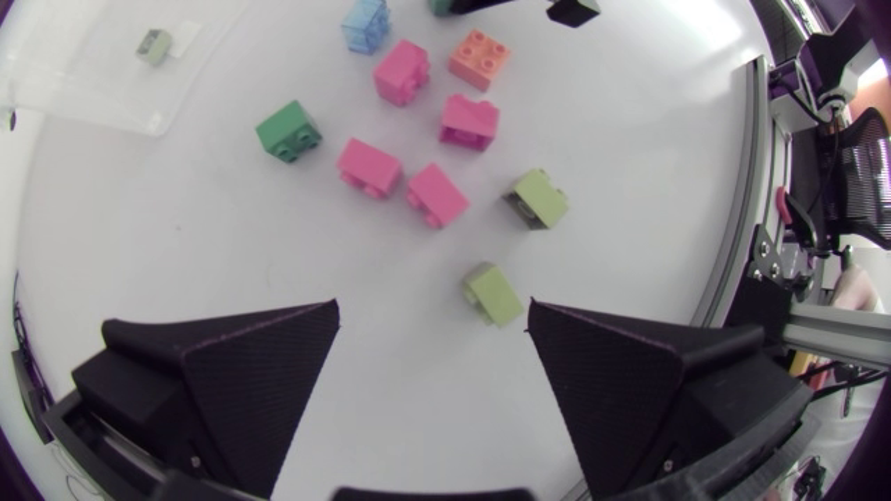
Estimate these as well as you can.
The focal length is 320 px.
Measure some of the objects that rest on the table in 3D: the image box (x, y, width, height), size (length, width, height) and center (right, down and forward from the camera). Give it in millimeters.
1. pink toy brick: [440, 95, 60, 55]; [31, 22, 31]; [14, -76, 181] mm
2. pink toy brick: [373, 40, 57, 67]; [35, 26, 31]; [-25, -108, 177] mm
3. orange toy brick: [448, 29, 62, 61]; [33, 31, 24]; [24, -126, 184] mm

